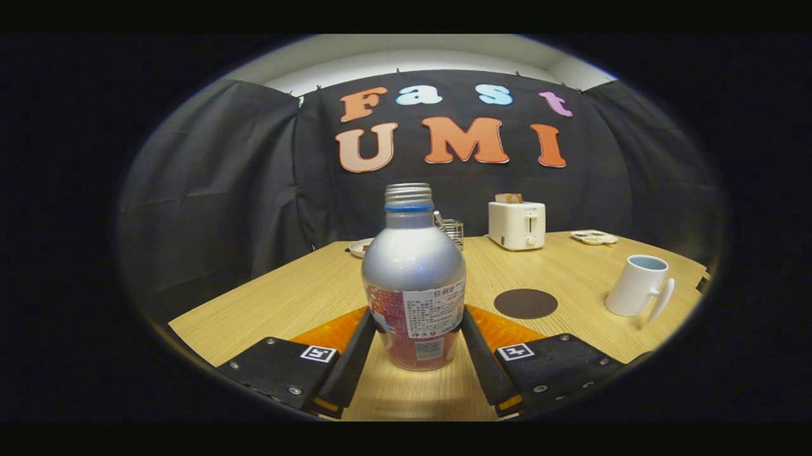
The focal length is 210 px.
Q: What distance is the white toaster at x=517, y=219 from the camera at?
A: 53.4 cm.
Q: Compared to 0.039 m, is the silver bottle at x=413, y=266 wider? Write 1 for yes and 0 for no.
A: 1
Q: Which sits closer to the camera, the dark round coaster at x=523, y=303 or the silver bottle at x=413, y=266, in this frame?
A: The silver bottle.
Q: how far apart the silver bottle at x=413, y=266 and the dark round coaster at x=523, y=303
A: 25.7 cm.
